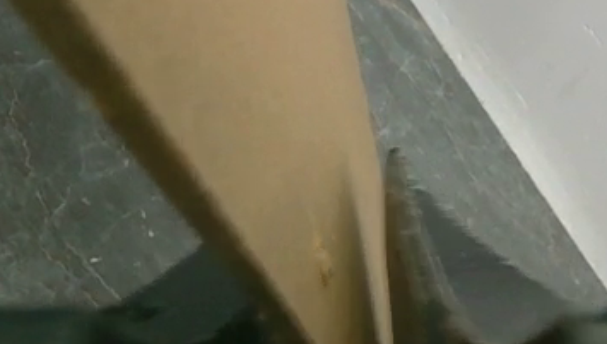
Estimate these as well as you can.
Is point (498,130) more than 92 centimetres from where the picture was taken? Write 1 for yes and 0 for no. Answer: 0
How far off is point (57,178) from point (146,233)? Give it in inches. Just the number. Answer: 1.9
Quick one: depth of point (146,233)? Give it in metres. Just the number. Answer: 0.368
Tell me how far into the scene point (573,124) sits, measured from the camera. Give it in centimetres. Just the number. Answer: 59.5
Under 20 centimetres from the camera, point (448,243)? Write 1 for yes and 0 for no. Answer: 1
